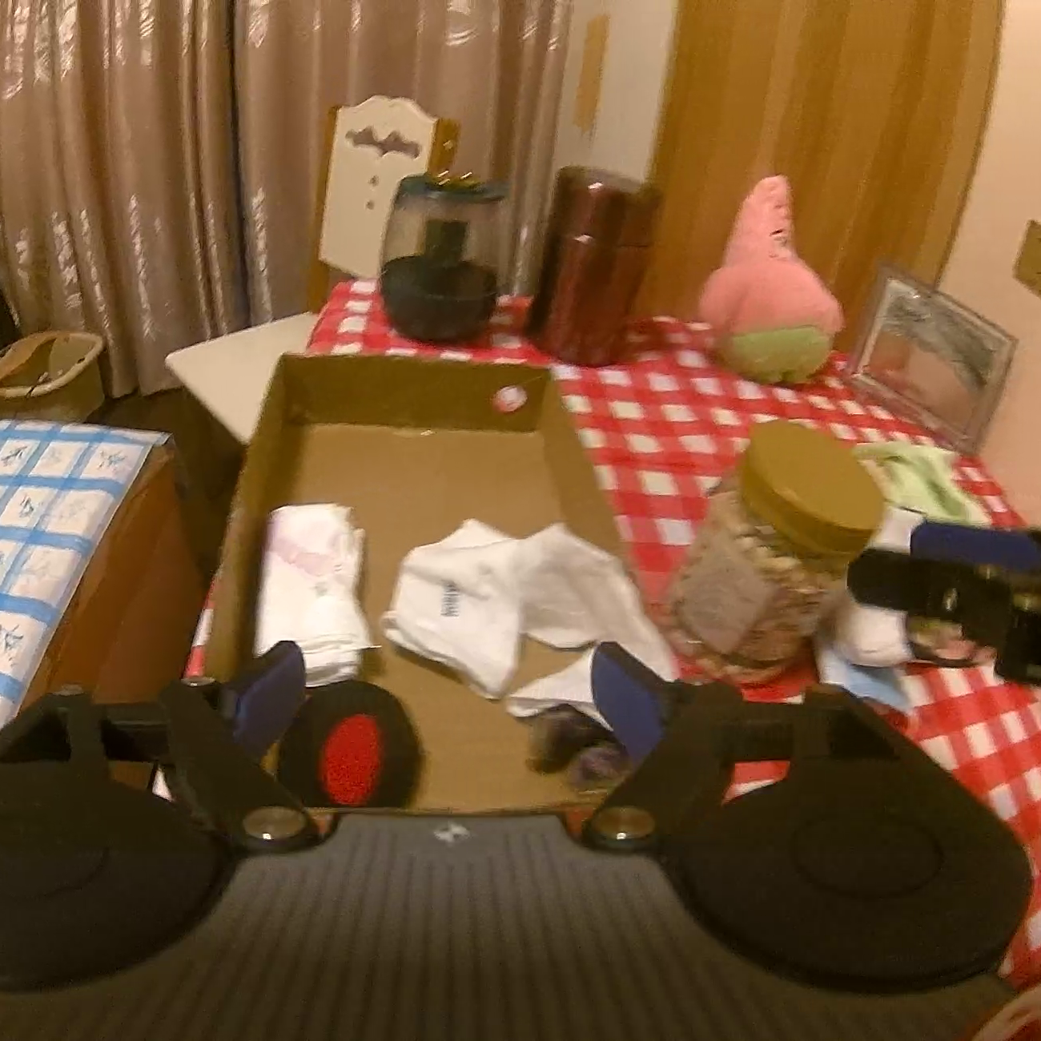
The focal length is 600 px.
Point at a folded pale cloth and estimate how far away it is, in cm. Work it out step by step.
Pixel: (311, 585)
Opposite edges: (259, 594), (358, 594)
Size in the image = 358 - 259 = 99 px
True size ≈ 5.4 cm
Distance = focal length * true size / size in the image = 600 * 5.4 / 99 = 32.7 cm
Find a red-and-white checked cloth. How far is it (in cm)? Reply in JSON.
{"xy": [691, 417], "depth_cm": 53.4}
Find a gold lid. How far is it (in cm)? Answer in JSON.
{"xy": [815, 497], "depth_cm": 25.4}
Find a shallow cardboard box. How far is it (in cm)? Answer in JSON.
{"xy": [275, 449], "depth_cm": 38.9}
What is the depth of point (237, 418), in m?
1.010
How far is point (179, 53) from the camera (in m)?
1.041
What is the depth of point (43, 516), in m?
0.715
